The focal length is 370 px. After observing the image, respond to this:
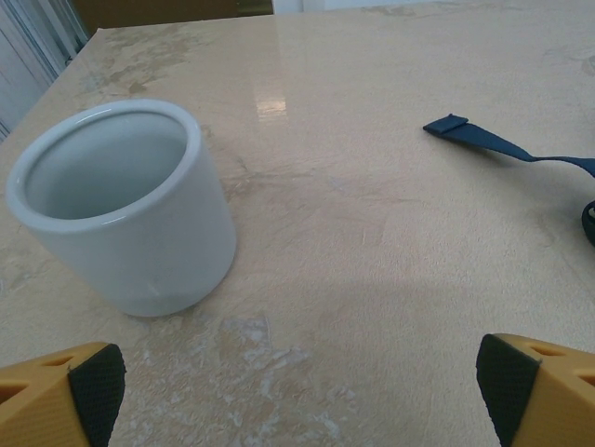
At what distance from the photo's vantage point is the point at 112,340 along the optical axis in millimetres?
173

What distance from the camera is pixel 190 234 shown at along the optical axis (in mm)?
147

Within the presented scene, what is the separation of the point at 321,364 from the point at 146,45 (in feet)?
1.213

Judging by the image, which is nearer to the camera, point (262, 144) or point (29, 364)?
point (29, 364)

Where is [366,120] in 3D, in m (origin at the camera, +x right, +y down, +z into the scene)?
(0.051, -0.072, 0.257)

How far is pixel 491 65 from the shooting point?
11.14 inches

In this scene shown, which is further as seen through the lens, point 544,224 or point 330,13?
point 330,13

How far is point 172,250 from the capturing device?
5.69 inches

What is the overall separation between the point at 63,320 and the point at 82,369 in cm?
12.8

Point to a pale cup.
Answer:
[131,209]

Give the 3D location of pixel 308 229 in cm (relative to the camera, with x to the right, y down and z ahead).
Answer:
(0.8, 0.3, 20.3)

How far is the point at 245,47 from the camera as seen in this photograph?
348mm

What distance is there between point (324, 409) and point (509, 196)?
0.151m

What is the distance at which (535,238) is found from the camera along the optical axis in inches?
7.21

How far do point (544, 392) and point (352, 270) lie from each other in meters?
0.116

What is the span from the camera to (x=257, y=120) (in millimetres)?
271

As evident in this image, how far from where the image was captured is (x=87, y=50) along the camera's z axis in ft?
1.264

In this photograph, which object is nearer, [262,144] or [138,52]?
[262,144]
